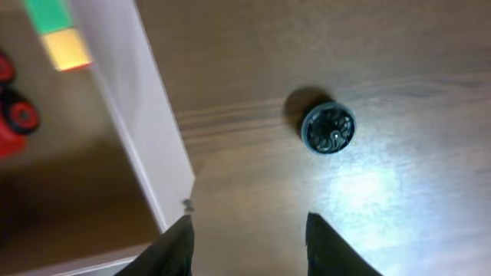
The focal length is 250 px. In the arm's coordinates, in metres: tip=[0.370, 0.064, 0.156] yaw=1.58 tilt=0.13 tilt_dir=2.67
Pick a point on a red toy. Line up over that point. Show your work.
Red toy: at (19, 116)
Going straight down, the gripper lands at: (234, 121)
Error right in the picture ≈ -0.190 m
Error up in the picture ≈ 0.013 m
Picture right, in the arm's axes = (cos(yaw), sin(yaw)) = (cos(1.58), sin(1.58)) = (-0.009, 1.000)
Picture up, in the arm's axes = (-sin(yaw), cos(yaw)) = (-1.000, -0.009)
Move = error right × picture right + error up × picture up = -0.190 × (-0.009, 1.000) + 0.013 × (-1.000, -0.009) = (-0.011, -0.190) m
Goal = tip + move = (0.370, 0.064) + (-0.011, -0.190) = (0.359, -0.126) m
Length of the move = √((-0.011)² + (-0.190)²) = 0.190 m
Lined up before moving (within 0.02 m)? 0.190 ≥ 0.02, so no
